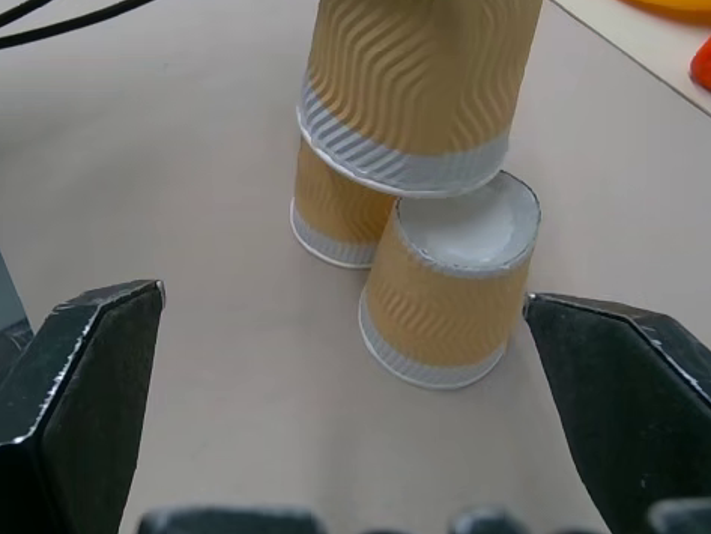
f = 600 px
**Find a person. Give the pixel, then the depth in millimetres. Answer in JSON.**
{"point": null, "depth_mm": null}

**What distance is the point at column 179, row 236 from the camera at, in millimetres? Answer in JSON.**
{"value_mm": 303}

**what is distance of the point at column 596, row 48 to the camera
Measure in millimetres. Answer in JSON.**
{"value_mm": 405}

